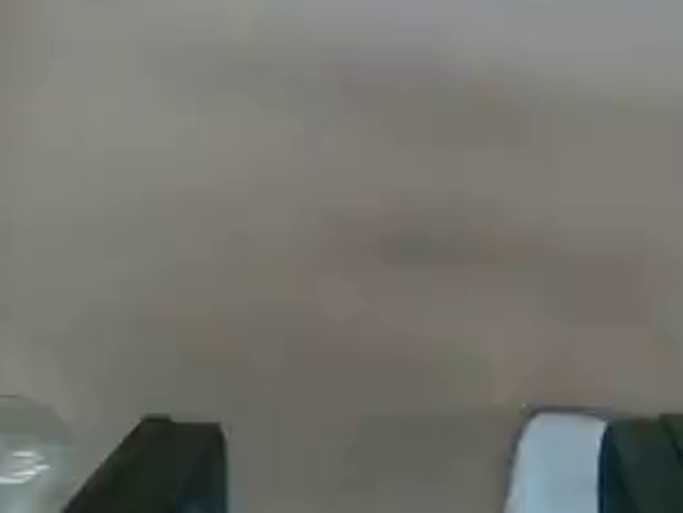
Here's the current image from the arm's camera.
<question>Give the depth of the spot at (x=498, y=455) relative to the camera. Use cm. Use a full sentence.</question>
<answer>The spot at (x=498, y=455) appears at a camera distance of 56 cm.</answer>
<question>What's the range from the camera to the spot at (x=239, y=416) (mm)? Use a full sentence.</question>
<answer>From the lens, the spot at (x=239, y=416) is about 570 mm away.</answer>
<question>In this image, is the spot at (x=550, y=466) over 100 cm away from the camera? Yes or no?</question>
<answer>no</answer>
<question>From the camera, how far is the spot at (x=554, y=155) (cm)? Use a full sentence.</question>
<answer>The spot at (x=554, y=155) lies at roughly 49 cm from the camera.</answer>
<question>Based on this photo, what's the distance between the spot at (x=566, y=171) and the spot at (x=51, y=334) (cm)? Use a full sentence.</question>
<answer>The Euclidean distance from the spot at (x=566, y=171) to the spot at (x=51, y=334) measures 32 cm.</answer>
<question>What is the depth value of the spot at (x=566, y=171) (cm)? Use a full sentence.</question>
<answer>Looking through the camera, the spot at (x=566, y=171) is about 49 cm away.</answer>
